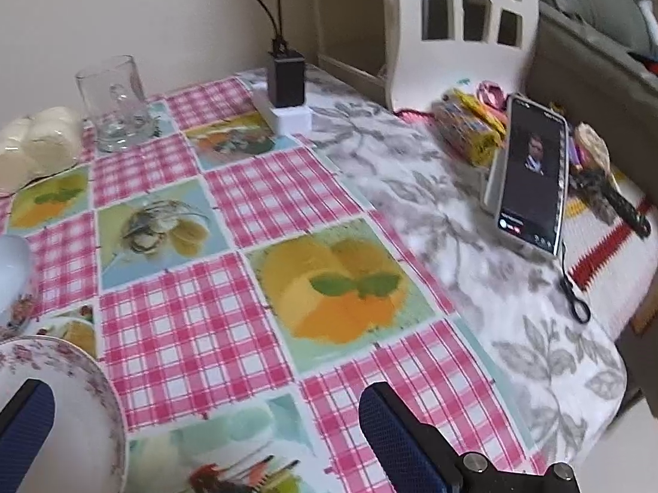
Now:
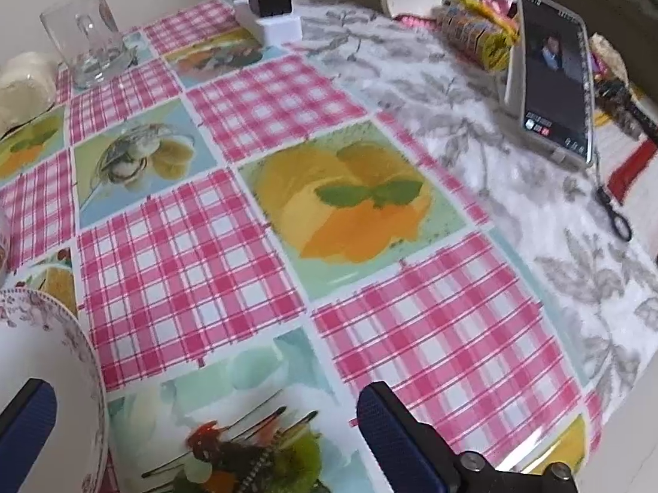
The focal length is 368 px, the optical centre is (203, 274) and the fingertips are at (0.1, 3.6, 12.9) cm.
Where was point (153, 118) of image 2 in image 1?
[173, 195]
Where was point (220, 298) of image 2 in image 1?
[224, 365]
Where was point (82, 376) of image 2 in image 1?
[102, 419]
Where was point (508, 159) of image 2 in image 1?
[480, 255]
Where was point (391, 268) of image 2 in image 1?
[367, 349]
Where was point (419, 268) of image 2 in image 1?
[390, 349]
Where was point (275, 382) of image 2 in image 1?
[265, 436]
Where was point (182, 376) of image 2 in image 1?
[189, 426]
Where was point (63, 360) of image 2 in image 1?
[84, 403]
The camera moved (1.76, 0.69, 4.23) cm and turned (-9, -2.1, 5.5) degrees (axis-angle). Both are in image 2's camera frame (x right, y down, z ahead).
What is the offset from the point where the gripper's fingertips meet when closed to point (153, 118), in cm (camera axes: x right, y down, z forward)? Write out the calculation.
Match in image 1: (173, 195)
Lens distortion: too large to triangulate
Estimated depth ≈ 31.3 cm
Right of the camera ≈ -4.6 cm
Down from the camera ≈ -14.3 cm
From the fingertips = (right, down, depth) − fingertips = (-4.6, -14.3, 31.3) − (0.1, 3.6, 12.9) = (-4.7, -17.9, 18.4) cm
Between the fingers? no
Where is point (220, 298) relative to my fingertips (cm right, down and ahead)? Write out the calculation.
Match in image 1: (224, 365)
Lens distortion: small
Without the rotation = (224, 365) rotated by (9, 2.1, -5.5) degrees = (243, 303)
Shift in x = 243 − 220 = 23 px
Pixels from centre = 243 − 203 = 40 px
Depth = (focal length × move right − pixels from centre × move ahead) ÷ shift = (368 × 1.76 − 40 × 4.23) ÷ 23 = (647.68 − 169.2) ÷ 23 = 478.48 ÷ 23 = 20.8 cm
Right of the camera = (x − centre x) × depth ÷ focal length = (220 − 203) × 20.8 ÷ 368 = 1.0 cm
Down from the camera = (y − centre y) × depth ÷ focal length = (298 − 274) × 20.8 ÷ 368 = 1.4 cm
From the fingertips = (right, down, depth) − fingertips = (1.0, 1.4, 20.8) − (0.1, 3.6, 12.9) = (0.9, -2.2, 7.9) cm
Between the fingers? no
